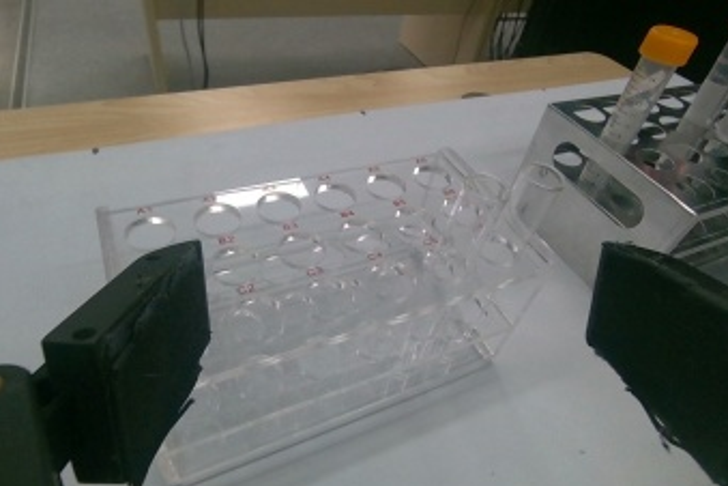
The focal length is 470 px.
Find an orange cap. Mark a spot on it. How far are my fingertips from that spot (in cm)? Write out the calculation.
Where the fingertips would meet: pixel (391, 266), depth ~ 11.2 cm
Orange cap: pixel (666, 46), depth ~ 21.1 cm
Forward = object depth - fingertip depth = 21.1 - 11.2 = 9.9 cm
Right of the fingertips ~ 13.5 cm
Down from the fingertips ~ -9.8 cm
Straight-line distance = sqrt(forward**2 + right**2 + down**2) = sqrt(9.9**2 + 13.5**2 + (-9.8)**2) = 19.4 cm
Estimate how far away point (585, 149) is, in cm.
25.6
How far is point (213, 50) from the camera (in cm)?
200.0
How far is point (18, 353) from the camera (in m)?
0.202
